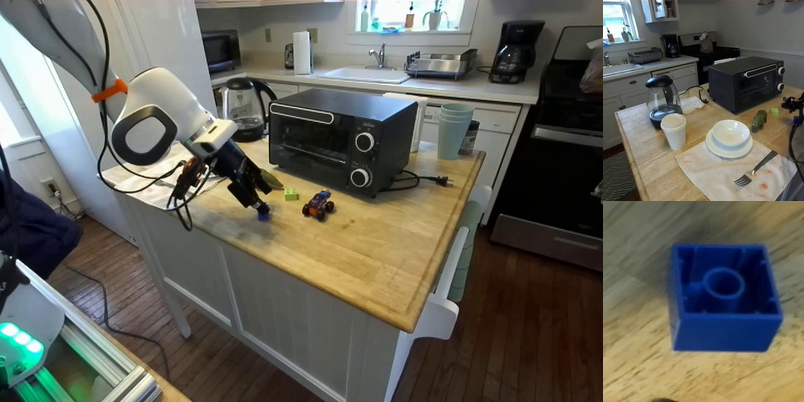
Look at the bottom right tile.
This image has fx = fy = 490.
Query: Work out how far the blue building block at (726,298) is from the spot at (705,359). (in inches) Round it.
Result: 3
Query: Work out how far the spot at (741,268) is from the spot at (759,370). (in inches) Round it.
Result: 3
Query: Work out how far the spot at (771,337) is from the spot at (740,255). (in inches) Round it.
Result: 1
